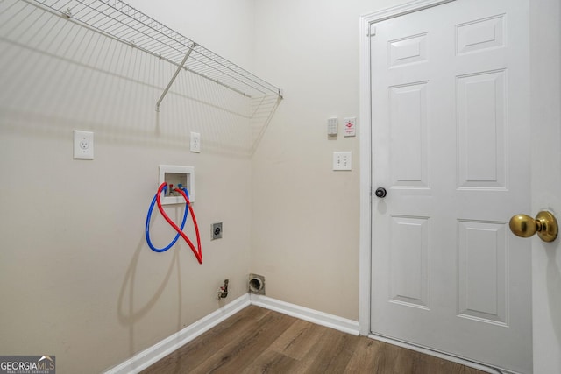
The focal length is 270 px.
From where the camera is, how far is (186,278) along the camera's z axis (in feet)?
5.39

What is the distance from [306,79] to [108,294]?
1.72m

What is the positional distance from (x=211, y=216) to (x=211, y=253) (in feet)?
0.82

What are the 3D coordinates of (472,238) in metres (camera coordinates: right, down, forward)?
(1.01, 0.27, 1.42)

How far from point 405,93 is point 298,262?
1.30m

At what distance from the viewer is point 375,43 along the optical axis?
1.66 metres

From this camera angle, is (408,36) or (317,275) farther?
(317,275)

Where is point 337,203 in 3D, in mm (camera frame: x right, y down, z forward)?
(374, 110, 1792)

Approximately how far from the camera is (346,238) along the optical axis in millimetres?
1763

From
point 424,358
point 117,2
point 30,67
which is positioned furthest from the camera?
point 424,358

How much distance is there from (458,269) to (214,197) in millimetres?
1503

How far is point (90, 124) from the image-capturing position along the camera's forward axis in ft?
3.94

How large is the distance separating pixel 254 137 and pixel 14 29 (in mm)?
1401

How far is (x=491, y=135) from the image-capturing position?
1376mm

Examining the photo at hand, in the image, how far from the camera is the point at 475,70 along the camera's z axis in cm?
141

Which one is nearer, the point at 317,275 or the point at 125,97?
the point at 125,97

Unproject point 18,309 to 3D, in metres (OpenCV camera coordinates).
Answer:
(-0.98, 0.46, 1.01)

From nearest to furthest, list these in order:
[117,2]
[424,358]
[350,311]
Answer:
[117,2], [424,358], [350,311]

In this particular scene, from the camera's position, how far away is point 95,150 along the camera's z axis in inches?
47.9

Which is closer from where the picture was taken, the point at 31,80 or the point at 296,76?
the point at 31,80

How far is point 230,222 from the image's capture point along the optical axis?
198 cm

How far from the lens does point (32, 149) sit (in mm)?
1042

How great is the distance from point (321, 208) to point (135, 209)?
1.12m
